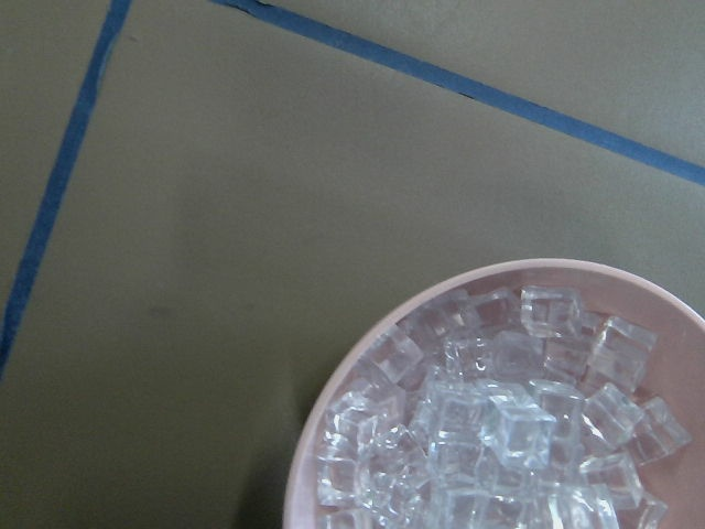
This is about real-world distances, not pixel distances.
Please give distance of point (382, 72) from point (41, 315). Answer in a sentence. In the real scene, point (382, 72) and point (41, 315) are separated by 0.226 meters, point to point.
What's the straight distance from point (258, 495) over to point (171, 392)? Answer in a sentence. The actual distance between point (258, 495) and point (171, 392) is close to 0.075 meters.
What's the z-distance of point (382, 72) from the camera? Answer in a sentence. The depth of point (382, 72) is 0.284 meters.
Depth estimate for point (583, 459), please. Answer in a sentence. Looking through the camera, point (583, 459) is about 0.247 meters away.
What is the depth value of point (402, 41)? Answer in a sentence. The distance from the camera to point (402, 41) is 0.285 meters.
